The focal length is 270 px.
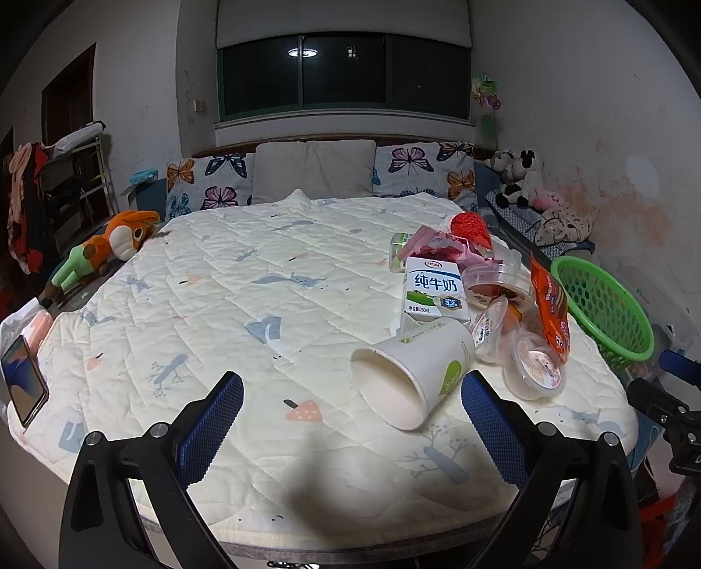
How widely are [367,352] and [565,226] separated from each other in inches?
44.94

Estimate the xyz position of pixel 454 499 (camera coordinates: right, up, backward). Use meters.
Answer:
(0.073, -0.141, -0.138)

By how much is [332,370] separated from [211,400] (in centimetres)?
16.3

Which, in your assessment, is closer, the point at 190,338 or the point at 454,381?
the point at 454,381

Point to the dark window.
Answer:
(344, 75)

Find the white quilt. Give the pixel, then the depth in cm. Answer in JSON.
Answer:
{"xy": [246, 280], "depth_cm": 36.1}

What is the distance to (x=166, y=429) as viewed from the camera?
0.06 m

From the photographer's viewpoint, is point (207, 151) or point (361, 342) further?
point (207, 151)

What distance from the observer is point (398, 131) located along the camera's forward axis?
1746 mm

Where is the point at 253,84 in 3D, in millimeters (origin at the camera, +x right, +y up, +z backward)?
(-764, 1698, -1539)

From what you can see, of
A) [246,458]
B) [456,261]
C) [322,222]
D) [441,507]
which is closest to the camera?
[441,507]

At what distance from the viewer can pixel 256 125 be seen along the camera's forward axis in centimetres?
165.7

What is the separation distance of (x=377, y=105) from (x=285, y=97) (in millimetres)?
729

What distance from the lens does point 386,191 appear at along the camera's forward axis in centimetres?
119.8

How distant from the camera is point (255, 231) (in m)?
0.50

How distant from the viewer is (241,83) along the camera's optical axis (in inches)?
59.85

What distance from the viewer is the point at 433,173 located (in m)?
1.16

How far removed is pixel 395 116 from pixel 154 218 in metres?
1.86

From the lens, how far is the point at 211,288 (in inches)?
13.76
